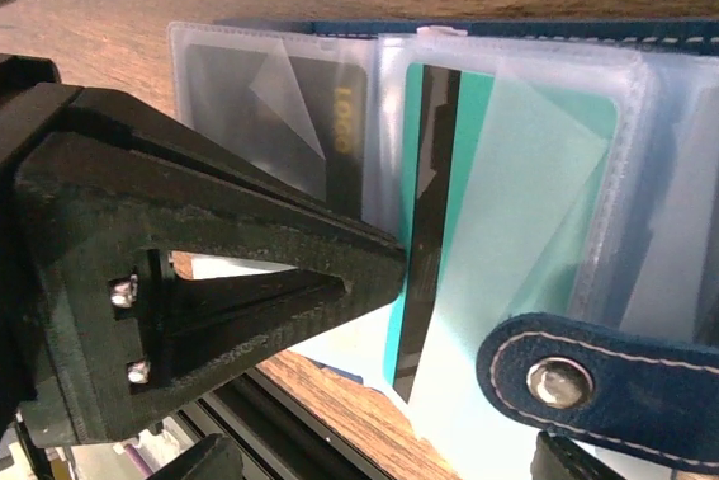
Q: A point one quarter of the way from the black VIP card at 287,113 toward the teal credit card at 448,102 lies on which side of the black VIP card at 287,113, right or left?
A: right
Q: If a tape measure were stretched from the teal credit card at 448,102 to the black VIP card at 287,113, which way would it unroll in the image, right or left?
A: left
